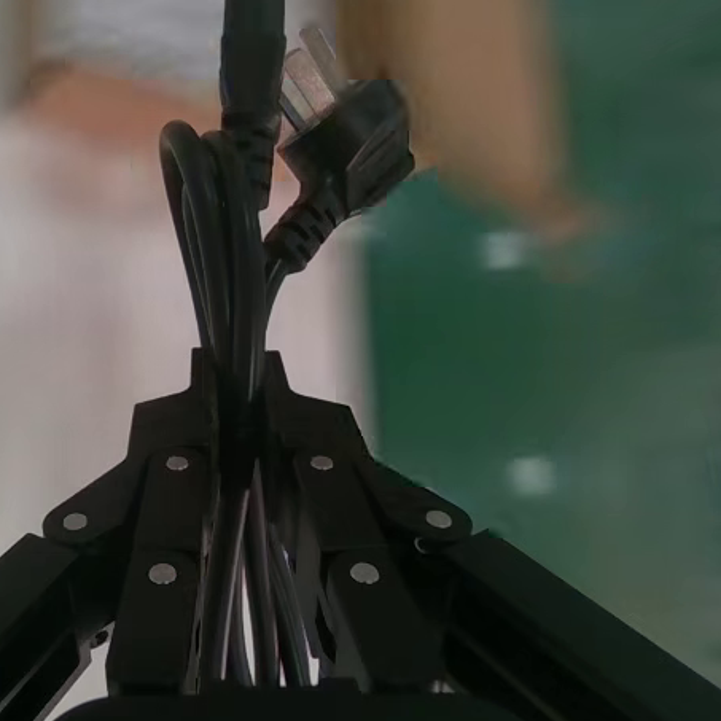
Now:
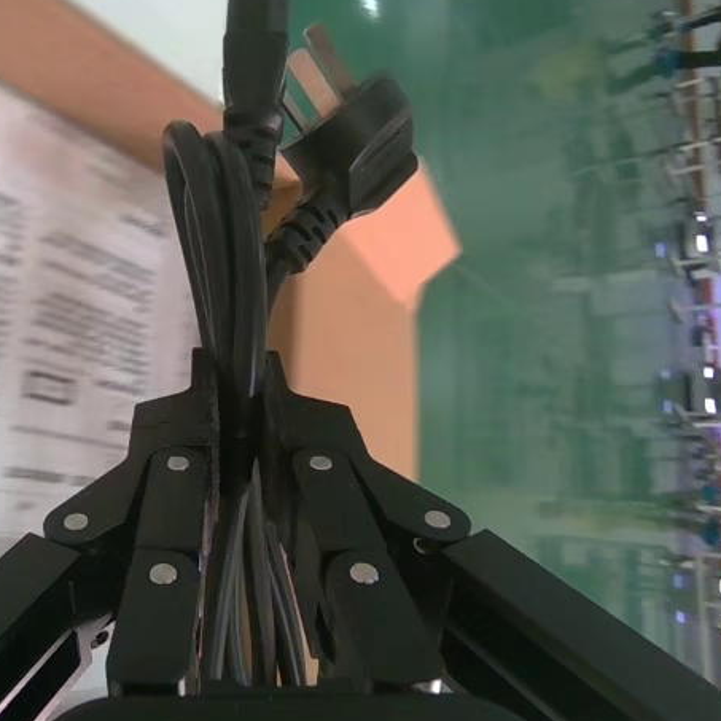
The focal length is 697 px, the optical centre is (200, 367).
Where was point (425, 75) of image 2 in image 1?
out of view
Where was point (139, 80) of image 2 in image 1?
out of view
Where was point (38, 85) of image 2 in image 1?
out of view
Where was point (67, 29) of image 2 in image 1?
out of view
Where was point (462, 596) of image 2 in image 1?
on the gripper
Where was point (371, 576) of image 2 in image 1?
on the gripper
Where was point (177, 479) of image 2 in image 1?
on the gripper
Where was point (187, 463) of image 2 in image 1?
on the gripper
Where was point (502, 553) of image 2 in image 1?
on the gripper
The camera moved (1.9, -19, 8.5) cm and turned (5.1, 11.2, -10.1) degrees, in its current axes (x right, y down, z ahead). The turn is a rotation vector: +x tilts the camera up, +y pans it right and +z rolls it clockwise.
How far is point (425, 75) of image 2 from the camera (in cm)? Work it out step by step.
Same point in image 1: out of view, so can't triangulate
Depth by eye ≈ 207.0 cm
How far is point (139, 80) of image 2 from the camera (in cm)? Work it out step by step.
Same point in image 1: out of view, so can't triangulate
Depth by eye ≈ 25.4 cm
